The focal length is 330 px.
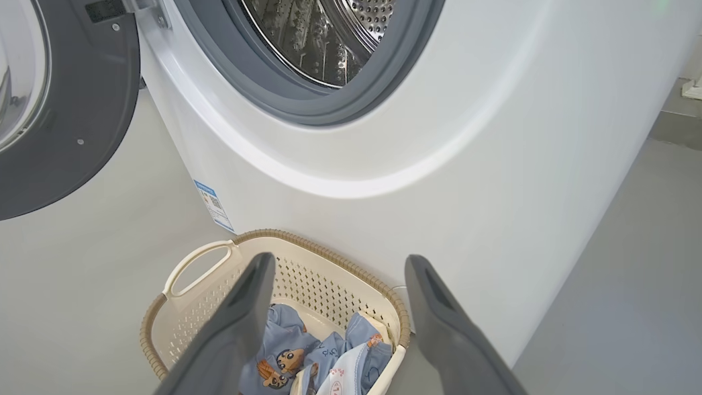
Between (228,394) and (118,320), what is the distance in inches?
23.81

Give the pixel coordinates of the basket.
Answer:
(196, 273)

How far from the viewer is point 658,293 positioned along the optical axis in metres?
0.49

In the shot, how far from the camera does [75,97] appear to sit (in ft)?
1.18

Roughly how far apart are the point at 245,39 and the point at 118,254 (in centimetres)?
52.0

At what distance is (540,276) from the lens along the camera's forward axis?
265 mm

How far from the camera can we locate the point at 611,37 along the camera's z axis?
6.36 inches

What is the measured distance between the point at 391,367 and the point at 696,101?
946 mm

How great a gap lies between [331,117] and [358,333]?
9.61 inches

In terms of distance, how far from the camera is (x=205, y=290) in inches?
17.04

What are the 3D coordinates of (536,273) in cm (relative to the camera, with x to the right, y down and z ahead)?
(14.5, 6.0, 26.6)

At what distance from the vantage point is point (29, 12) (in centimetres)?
30.3

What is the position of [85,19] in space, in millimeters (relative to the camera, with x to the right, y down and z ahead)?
(-285, -192, 334)

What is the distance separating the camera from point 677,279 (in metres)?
0.51

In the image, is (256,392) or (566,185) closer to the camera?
(566,185)

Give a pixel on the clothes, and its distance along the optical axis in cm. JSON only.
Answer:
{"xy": [335, 391], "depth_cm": 31.0}

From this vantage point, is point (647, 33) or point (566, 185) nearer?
point (647, 33)

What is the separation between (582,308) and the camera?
0.48 meters

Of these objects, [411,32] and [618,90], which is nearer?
[618,90]
